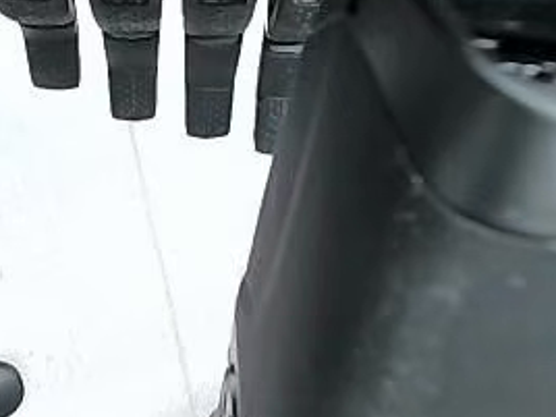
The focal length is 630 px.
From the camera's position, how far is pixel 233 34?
0.15 meters

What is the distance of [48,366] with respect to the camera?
0.57 meters

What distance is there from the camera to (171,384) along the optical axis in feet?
2.11

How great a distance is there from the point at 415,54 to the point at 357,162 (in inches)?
0.42

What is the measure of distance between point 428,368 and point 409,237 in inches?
0.57

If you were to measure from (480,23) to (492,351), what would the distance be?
0.03 m

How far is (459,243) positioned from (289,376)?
0.03 metres

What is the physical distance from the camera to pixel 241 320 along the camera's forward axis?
0.09 metres

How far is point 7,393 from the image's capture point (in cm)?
51.7

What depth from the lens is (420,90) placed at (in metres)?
0.05

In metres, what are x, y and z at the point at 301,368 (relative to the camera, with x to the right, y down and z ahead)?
(0.002, 0.017, 0.071)

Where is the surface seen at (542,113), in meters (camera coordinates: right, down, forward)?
(0.018, -0.007, 0.048)

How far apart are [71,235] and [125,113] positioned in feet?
1.39

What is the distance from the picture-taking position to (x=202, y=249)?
646mm

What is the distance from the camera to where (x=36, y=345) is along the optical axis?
0.56 m

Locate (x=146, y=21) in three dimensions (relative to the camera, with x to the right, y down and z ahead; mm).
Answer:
(-31, -45, 145)

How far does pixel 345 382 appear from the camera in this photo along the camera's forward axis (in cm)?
6.6
